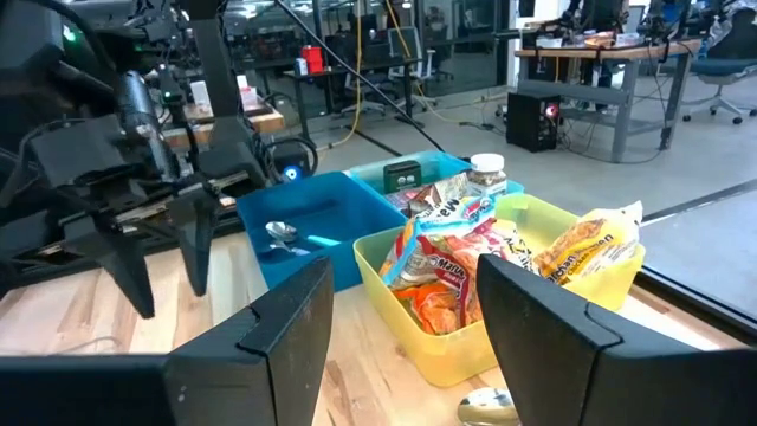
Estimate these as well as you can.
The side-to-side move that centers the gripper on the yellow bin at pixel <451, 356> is 5.1 cm right.
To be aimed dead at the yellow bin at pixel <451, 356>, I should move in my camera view down.
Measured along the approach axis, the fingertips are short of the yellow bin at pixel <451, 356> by 15.6 cm.
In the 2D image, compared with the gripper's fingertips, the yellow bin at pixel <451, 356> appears lower.
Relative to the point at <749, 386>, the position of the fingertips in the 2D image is higher.
